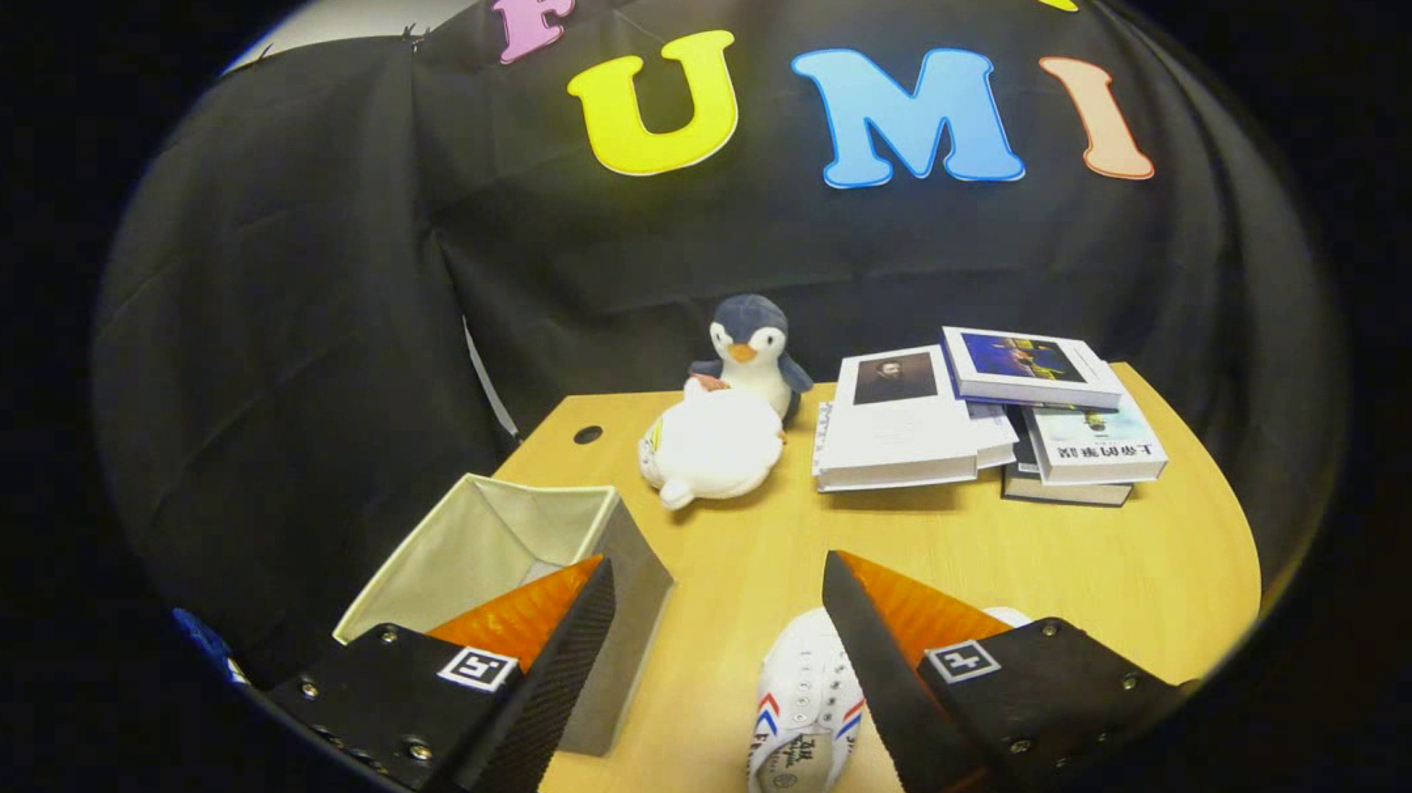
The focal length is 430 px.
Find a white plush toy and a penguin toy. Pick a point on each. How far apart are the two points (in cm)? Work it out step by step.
White plush toy: pixel (713, 441), depth ≈ 49.8 cm
Penguin toy: pixel (753, 367), depth ≈ 58.1 cm
Offset in the image plane ≈ 11.9 cm
Depth offset = 58.1 − 49.8 = 8.3 cm
Total distance = √(offset in the image plane² + depth offset²) = √(11.9² + 8.3²) = 14.5 cm
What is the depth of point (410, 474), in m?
0.83
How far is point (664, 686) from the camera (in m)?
0.31
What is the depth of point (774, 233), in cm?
71.4
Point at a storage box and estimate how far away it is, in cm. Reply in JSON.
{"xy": [503, 533], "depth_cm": 41.6}
